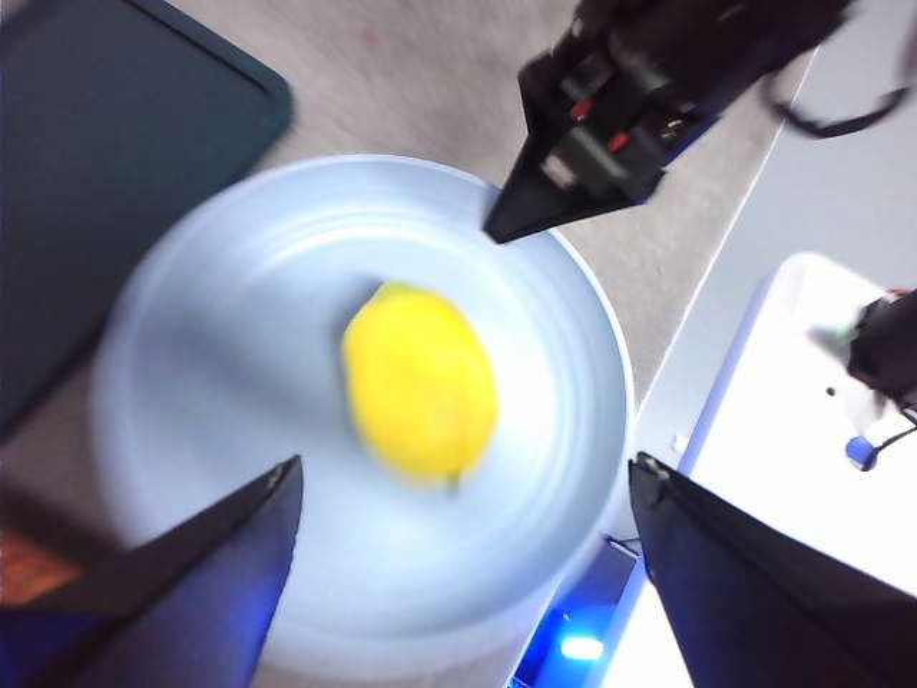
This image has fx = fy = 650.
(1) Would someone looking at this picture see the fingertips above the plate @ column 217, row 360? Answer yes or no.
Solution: no
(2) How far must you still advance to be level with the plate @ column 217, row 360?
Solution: around 15.5 centimeters
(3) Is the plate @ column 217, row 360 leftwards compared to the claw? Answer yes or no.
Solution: yes
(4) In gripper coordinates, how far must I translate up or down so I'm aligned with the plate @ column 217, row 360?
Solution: down by 3.6 centimeters
